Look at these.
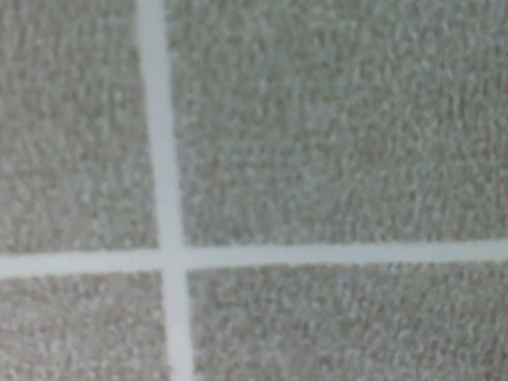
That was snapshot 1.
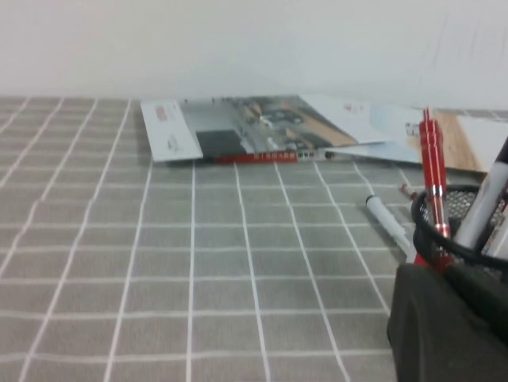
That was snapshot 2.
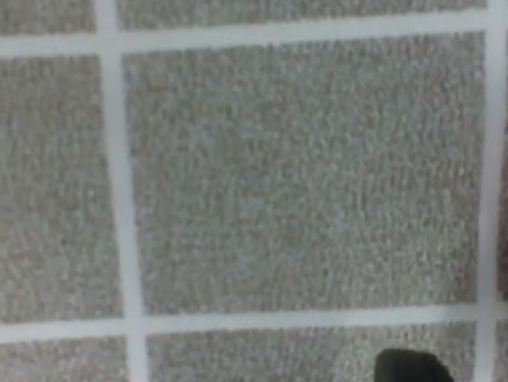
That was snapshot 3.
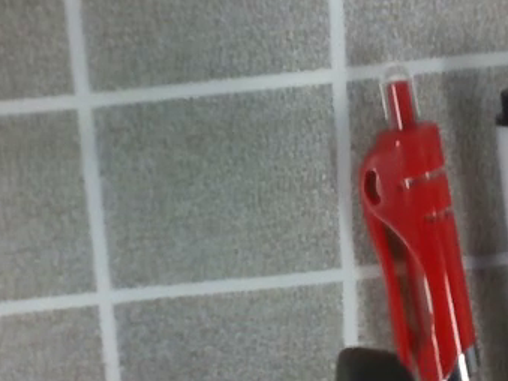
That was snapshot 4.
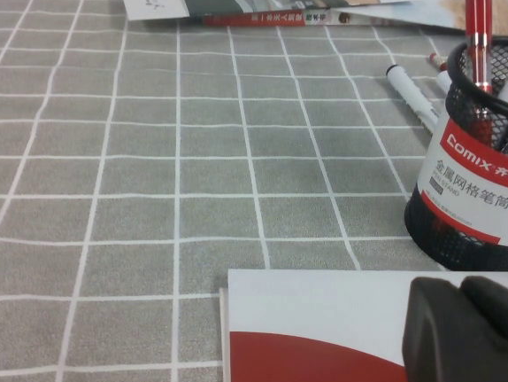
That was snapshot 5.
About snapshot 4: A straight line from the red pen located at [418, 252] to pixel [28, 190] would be 3 inches long.
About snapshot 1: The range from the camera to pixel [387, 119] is 4 inches.
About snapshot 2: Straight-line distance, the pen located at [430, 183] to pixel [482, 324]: 9 inches.
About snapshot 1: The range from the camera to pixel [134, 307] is 5 inches.
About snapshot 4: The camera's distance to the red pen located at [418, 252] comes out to 7 inches.
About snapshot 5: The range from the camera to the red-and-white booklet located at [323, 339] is 10 inches.
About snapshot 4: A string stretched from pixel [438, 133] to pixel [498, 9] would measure 1 inch.
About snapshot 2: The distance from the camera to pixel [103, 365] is 12 inches.
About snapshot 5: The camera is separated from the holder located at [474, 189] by 10 inches.
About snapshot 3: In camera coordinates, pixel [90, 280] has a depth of 5 inches.
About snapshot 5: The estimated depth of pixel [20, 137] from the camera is 14 inches.
